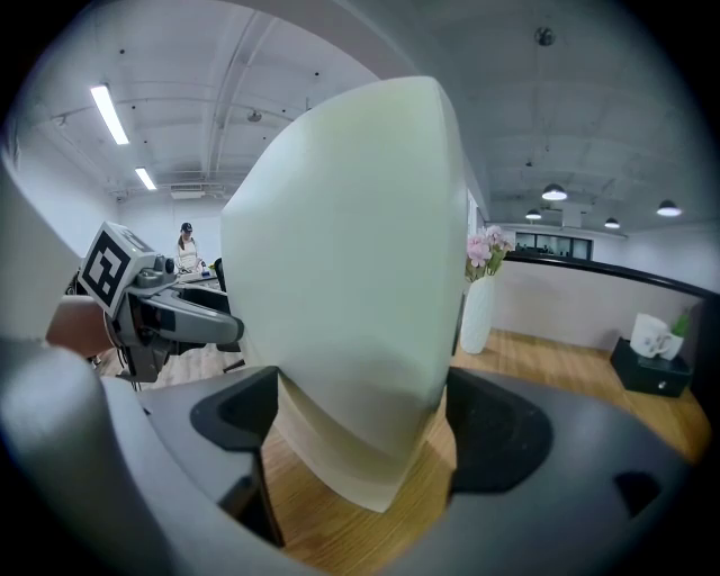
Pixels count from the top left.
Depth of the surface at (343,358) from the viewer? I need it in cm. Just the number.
7.2
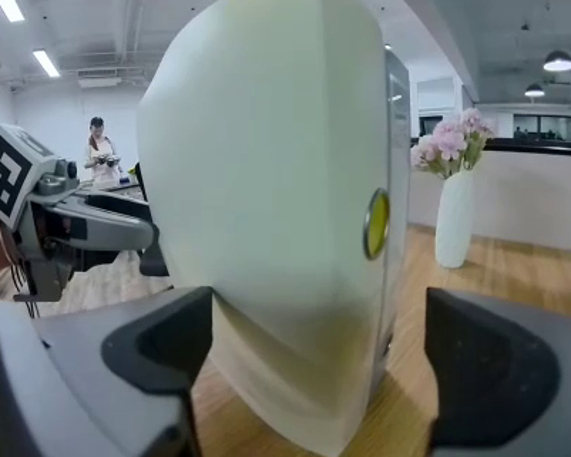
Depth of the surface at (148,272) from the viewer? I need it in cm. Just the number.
121.1
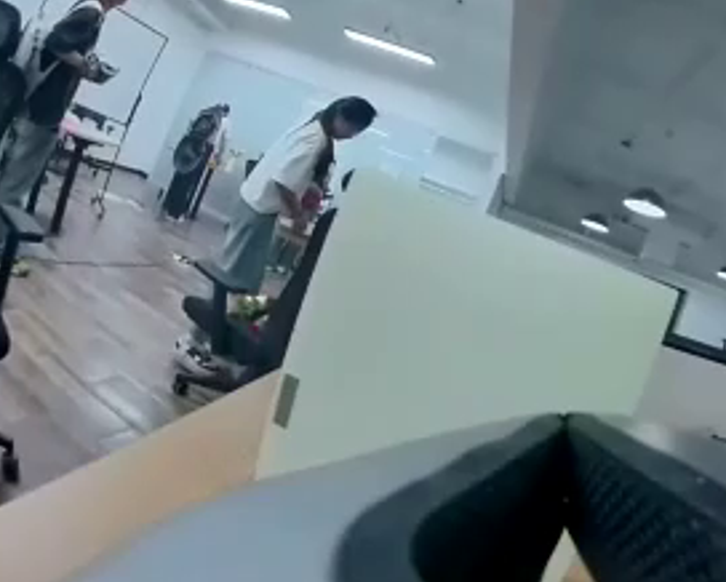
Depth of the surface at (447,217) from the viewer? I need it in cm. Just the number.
25.0
